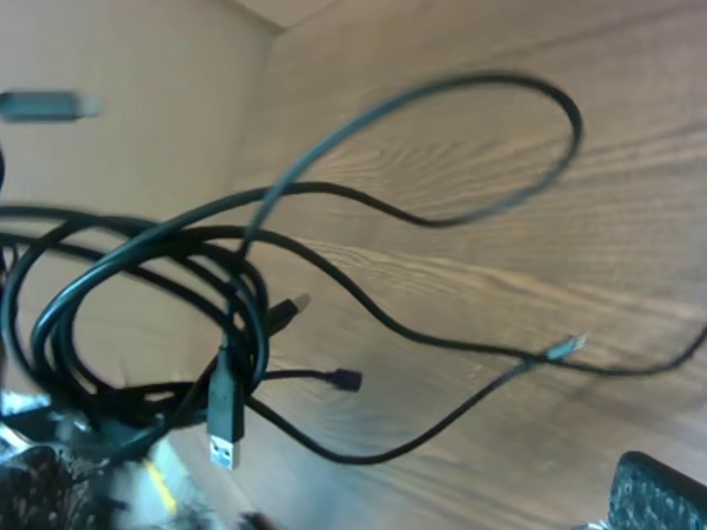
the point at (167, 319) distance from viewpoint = 106cm
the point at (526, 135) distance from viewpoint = 49cm
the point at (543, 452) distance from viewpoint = 40cm
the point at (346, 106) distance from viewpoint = 77cm
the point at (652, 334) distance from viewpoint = 36cm
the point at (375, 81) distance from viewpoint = 73cm
